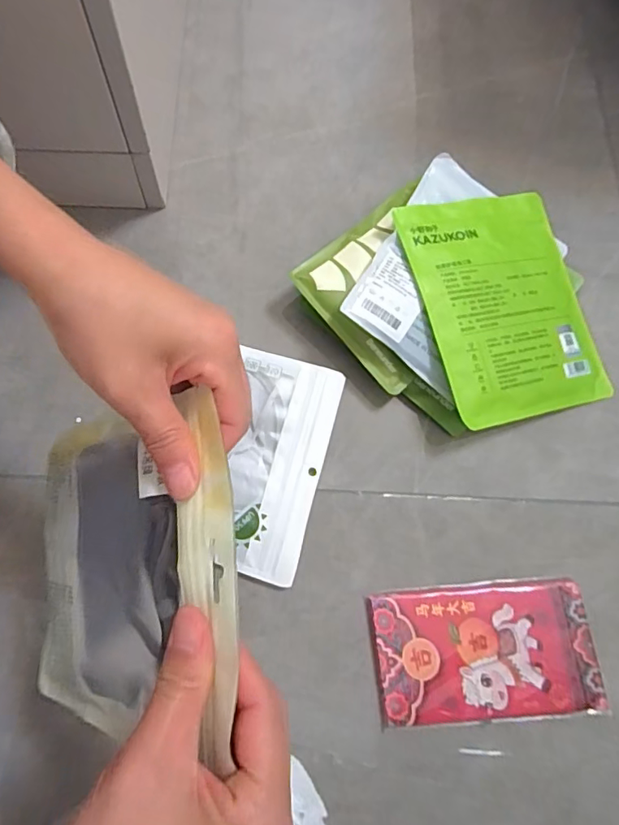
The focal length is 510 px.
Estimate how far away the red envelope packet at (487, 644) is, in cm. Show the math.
Opposite edges: (373, 664), (595, 646)
Physical span ~ 17.6 cm
Span in the image = sqrt((595 - 373)**2 + (664 - 646)**2) = 223 px
Depth = focal length * physical span / span in the image = 510 * 17.6 / 223 = 40.3 cm
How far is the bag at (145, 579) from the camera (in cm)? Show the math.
Opposite edges: (208, 390), (208, 769)
Physical span ~ 18.9 cm
Span in the image = 769 - 390 = 379 px
Depth = focal length * physical span / span in the image = 510 * 18.9 / 379 = 25.4 cm
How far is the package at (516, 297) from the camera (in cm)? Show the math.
Opposite edges: (467, 200), (540, 415)
Physical span ~ 20.7 cm
Span in the image = sqrt((540 - 467)**2 + (415 - 200)**2) = 227 px
Depth = focal length * physical span / span in the image = 510 * 20.7 / 227 = 46.5 cm
